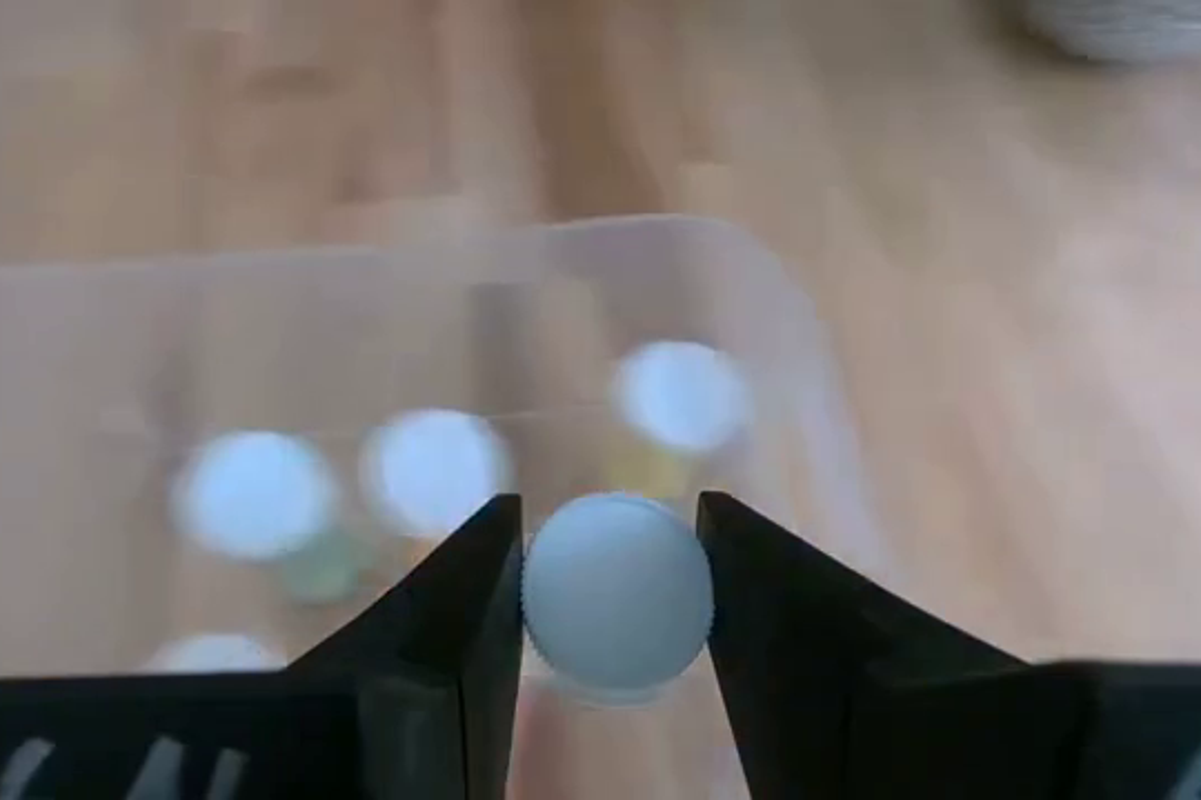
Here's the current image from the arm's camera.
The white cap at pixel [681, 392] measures 3.0 cm across.
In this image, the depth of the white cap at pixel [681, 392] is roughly 16.2 cm.
